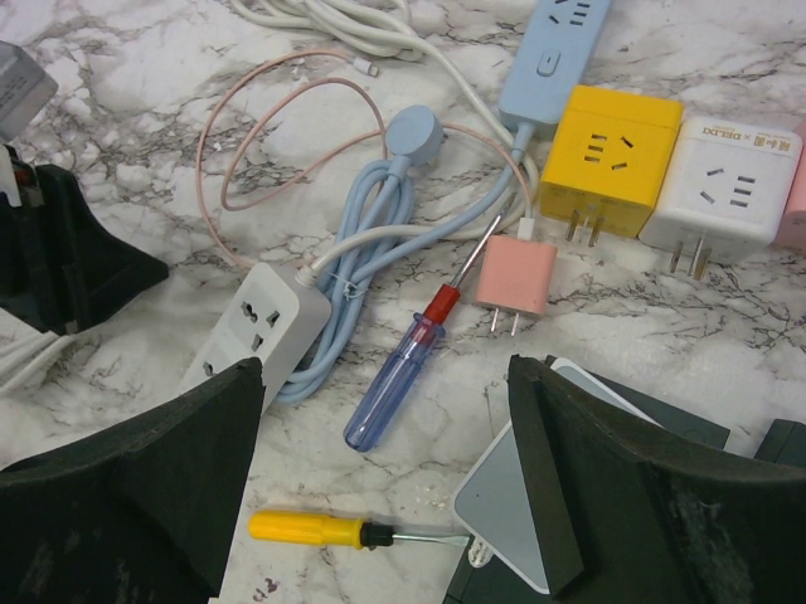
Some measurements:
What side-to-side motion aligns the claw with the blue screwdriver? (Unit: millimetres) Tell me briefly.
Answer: Looks like 13 mm left.
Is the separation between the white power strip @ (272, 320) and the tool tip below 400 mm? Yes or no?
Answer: Yes.
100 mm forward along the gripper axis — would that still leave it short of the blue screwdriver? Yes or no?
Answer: No.
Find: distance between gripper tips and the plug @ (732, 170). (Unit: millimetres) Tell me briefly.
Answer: About 209 mm from the plug @ (732, 170).
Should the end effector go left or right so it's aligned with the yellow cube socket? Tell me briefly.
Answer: For the yellow cube socket, it's right.
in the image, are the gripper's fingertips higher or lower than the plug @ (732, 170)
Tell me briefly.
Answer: In the image, the gripper's fingertips appear lower than the plug @ (732, 170).
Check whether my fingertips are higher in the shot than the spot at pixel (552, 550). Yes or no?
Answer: Yes.
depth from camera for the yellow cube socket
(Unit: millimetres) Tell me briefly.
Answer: The yellow cube socket sits about 257 mm away.
